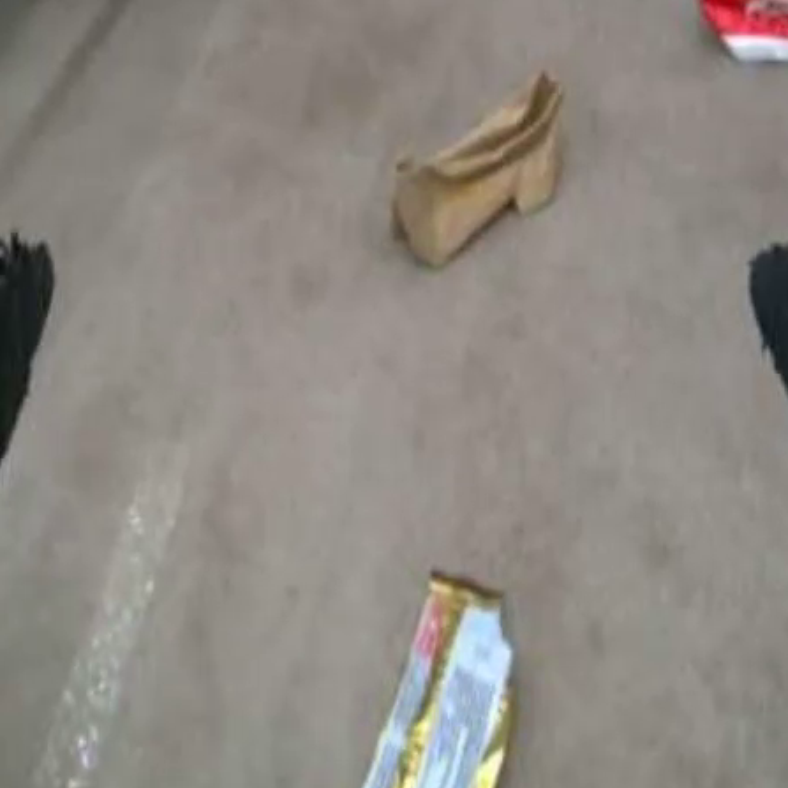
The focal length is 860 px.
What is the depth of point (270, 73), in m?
1.006
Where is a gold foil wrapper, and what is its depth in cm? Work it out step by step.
Position in the image: (441, 744)
Endpoints: (395, 700), (507, 738)
Size in pixels = √((507 - 395)² + (738 - 700)²) = 118 px
Actual size ≈ 6.6 cm
Depth = focal length · actual size / size in pixels = 860 · 6.6 / 118 = 48.1 cm
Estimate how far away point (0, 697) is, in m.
0.572
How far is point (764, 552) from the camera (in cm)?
52.0
